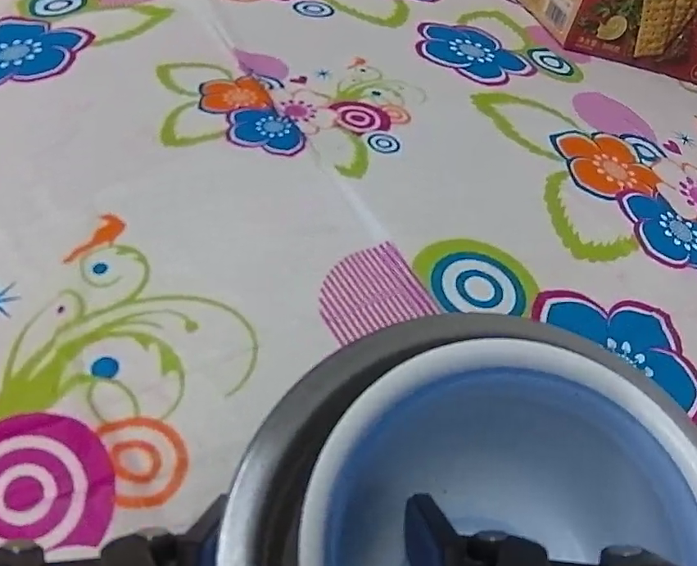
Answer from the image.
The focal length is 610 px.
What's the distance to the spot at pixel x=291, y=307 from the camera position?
21.4 cm
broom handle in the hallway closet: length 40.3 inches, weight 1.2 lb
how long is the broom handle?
the broom handle is 40.3 inches long.
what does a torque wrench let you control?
how tightly a bolt or nut is turned
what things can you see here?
a blue bowl, a grey round rim around it, a cracker box, a patterned cloth, gripper fingers
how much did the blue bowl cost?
can't tell from the photo
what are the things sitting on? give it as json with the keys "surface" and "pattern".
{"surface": "white cloth", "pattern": "colorful flowers, leaves and circles"}
